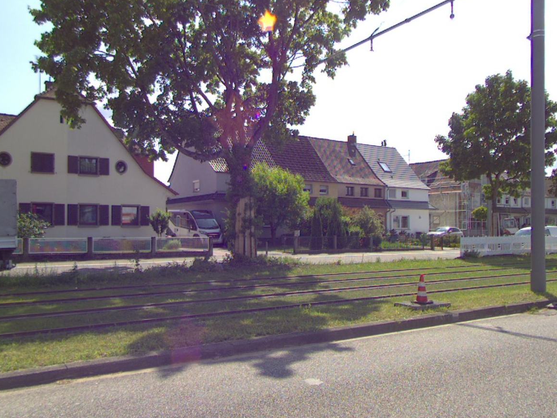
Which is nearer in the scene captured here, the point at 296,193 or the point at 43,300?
the point at 43,300

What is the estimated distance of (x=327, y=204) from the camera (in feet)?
113

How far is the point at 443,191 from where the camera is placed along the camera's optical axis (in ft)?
187

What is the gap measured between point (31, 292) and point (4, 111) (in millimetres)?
22932

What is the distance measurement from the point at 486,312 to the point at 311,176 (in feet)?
113

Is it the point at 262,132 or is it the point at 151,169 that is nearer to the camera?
the point at 262,132

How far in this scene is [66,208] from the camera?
26553 millimetres

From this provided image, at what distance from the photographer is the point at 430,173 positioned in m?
59.7

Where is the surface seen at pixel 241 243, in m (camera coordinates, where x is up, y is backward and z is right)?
(-1.26, -17.76, -1.39)

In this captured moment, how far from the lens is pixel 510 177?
28841 millimetres

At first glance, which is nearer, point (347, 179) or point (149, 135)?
point (149, 135)

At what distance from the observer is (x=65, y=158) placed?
1048 inches

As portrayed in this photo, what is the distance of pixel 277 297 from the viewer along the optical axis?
9.93m

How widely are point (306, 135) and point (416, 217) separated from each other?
14.4 meters

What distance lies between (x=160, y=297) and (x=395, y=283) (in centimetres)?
626

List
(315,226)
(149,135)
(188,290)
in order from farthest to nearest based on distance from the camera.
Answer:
(315,226) > (149,135) > (188,290)

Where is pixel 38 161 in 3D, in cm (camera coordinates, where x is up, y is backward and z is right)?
(260, -2578, -1366)

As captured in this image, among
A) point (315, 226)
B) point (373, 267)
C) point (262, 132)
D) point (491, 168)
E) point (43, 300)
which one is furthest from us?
point (315, 226)

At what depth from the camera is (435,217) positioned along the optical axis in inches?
2275

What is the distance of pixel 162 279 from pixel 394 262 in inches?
410

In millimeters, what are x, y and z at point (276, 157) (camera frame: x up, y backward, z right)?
(4516, -43260, -254)

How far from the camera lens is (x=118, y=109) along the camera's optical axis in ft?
54.7

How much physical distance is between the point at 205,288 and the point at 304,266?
6016 mm
